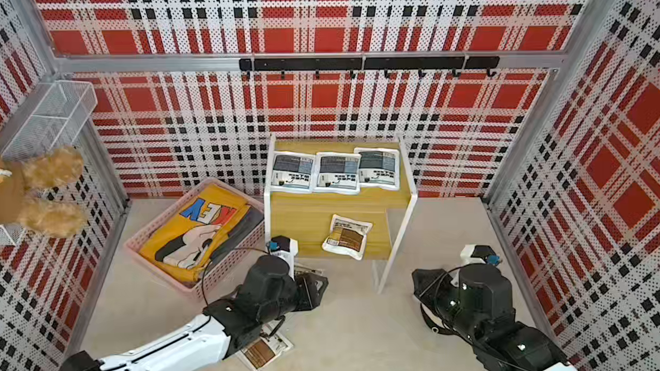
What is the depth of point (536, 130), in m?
1.04
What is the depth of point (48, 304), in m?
0.91
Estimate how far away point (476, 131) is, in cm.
110.1
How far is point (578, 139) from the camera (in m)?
0.92
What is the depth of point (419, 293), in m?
0.66
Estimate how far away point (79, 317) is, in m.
1.03
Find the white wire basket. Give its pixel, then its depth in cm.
(58, 112), 90.0 cm
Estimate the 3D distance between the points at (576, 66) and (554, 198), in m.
0.31
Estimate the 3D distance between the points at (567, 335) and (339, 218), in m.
0.62
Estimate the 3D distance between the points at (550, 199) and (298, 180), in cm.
69.1
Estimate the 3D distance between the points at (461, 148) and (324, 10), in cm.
56.8
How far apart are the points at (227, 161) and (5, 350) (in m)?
0.72
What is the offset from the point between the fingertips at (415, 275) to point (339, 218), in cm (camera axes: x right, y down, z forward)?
-12.6, -12.0, 19.3
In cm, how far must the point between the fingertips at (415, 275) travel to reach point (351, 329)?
26.7
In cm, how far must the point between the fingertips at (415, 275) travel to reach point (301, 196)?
27.3
